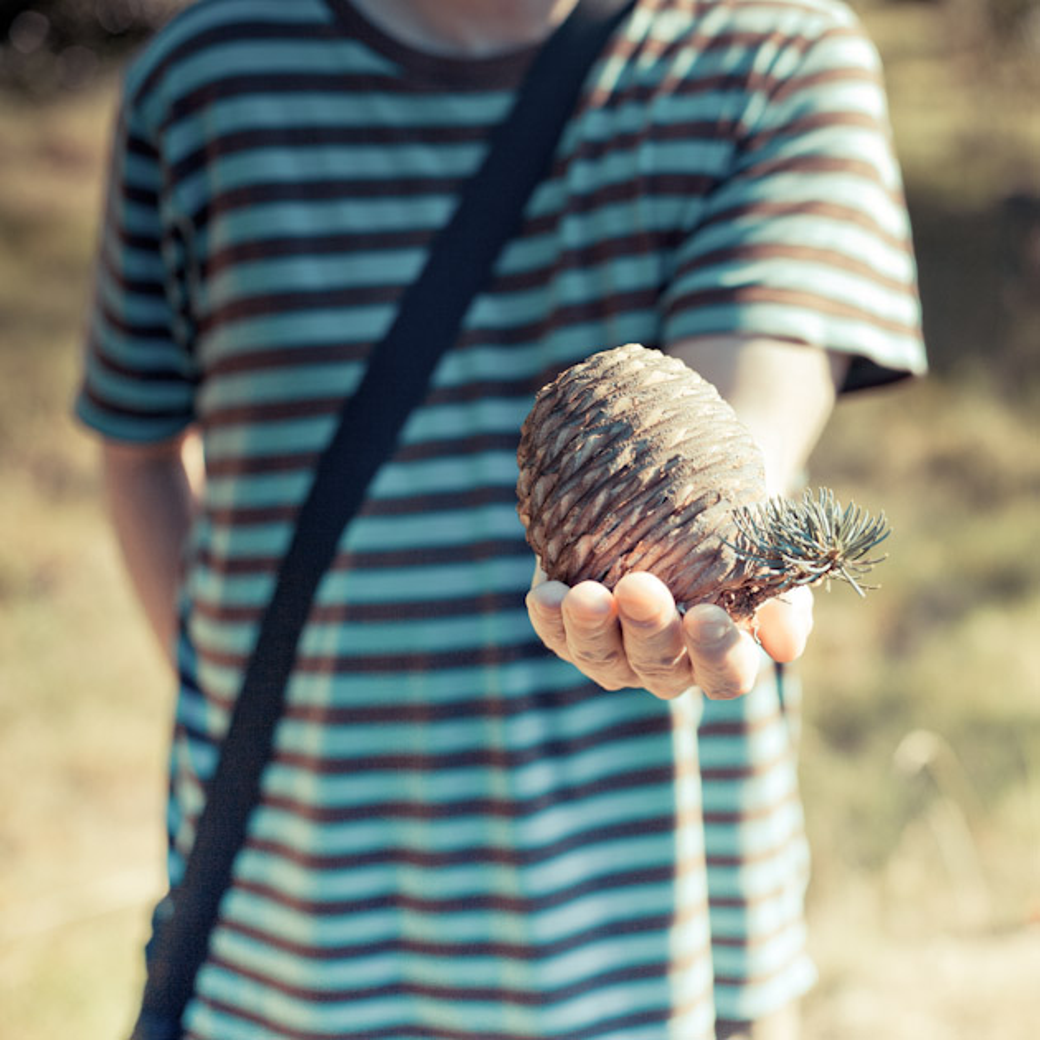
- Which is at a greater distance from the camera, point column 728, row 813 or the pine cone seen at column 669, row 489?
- Looks like point column 728, row 813.
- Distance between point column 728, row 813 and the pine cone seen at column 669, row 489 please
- Looks like 22.3 cm.
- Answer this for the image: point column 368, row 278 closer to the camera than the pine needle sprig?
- no
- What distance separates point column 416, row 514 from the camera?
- The camera is 83.3 cm from point column 416, row 514.
